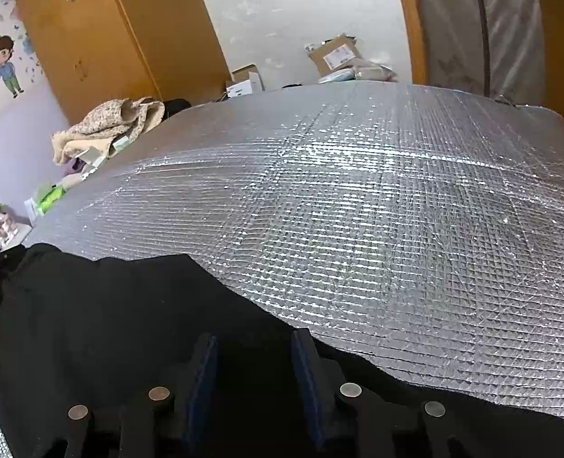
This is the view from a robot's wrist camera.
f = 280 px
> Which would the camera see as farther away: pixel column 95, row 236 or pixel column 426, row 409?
pixel column 95, row 236
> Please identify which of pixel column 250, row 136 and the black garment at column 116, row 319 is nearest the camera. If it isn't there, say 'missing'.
the black garment at column 116, row 319
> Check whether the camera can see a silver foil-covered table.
yes
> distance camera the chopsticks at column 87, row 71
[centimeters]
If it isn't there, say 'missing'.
missing
